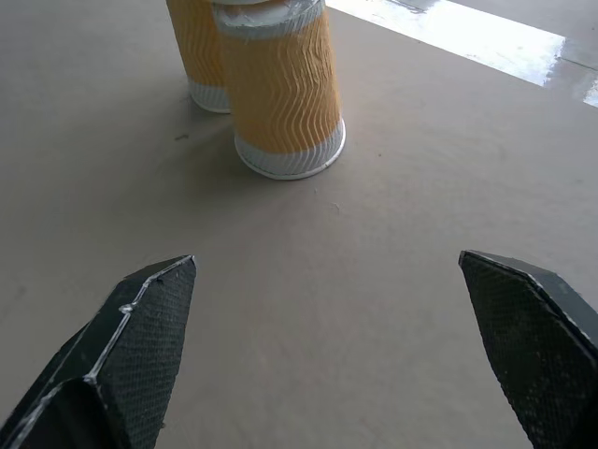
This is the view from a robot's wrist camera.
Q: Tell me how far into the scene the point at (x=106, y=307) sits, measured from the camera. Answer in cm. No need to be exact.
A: The depth is 7 cm.
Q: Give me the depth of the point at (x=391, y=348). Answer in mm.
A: About 165 mm.
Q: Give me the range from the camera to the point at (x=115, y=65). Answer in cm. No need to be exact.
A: Its depth is about 31 cm.
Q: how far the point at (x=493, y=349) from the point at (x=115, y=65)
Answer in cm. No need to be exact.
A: approx 35 cm
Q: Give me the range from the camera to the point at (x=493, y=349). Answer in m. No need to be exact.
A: Around 0.08 m.
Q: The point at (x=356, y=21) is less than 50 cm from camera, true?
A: Yes
